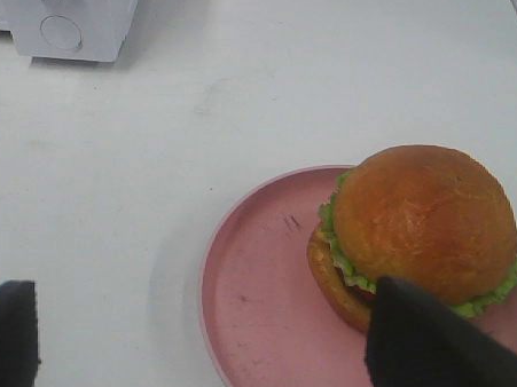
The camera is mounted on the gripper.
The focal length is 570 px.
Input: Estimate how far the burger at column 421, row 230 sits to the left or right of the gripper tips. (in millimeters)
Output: right: 122 millimeters
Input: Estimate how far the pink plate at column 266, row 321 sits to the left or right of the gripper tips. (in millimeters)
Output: right: 46 millimeters
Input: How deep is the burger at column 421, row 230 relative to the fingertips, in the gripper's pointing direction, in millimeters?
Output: about 175 millimeters
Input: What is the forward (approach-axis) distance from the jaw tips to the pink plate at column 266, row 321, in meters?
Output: about 0.211 meters
